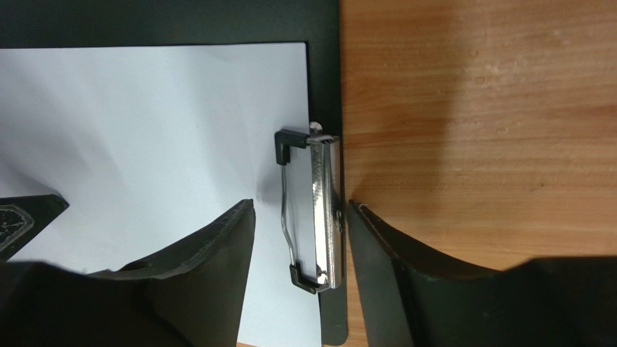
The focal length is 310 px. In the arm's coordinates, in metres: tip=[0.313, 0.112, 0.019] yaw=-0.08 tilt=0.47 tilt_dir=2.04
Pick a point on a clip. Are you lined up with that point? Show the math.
Clip: at (318, 217)
Going straight down, the gripper lands at: (304, 205)
Gap right in the picture ≈ 0.008 m
Gap up in the picture ≈ -0.001 m
Picture right, in the arm's axes = (cos(yaw), sin(yaw)) = (cos(-0.08), sin(-0.08)) = (0.997, -0.080)
Picture up, in the arm's axes = (-sin(yaw), cos(yaw)) = (0.080, 0.997)
Move = gap right × picture right + gap up × picture up = 0.008 × (0.997, -0.080) + (-0.001) × (0.080, 0.997) = (0.008, -0.002) m
Goal = tip + move = (0.313, 0.112) + (0.008, -0.002) = (0.321, 0.110) m
Length of the move = √(0.008² + (-0.002)²) = 0.008 m
Lined up (within 0.02 m)? 0.008 < 0.02, so yes
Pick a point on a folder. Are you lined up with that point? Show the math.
Folder: at (144, 22)
Going straight down, the gripper lands at: (304, 205)
Gap right in the picture ≈ -0.071 m
Gap up in the picture ≈ 0.082 m
Picture right, in the arm's axes = (cos(yaw), sin(yaw)) = (cos(-0.08), sin(-0.08)) = (0.997, -0.080)
Picture up, in the arm's axes = (-sin(yaw), cos(yaw)) = (0.080, 0.997)
Move = gap right × picture right + gap up × picture up = -0.071 × (0.997, -0.080) + 0.082 × (0.080, 0.997) = (-0.064, 0.087) m
Goal = tip + move = (0.313, 0.112) + (-0.064, 0.087) = (0.249, 0.199) m
Length of the move = √((-0.064)² + 0.087²) = 0.108 m
Lined up (within 0.02 m)? 0.108 ≥ 0.02, so no
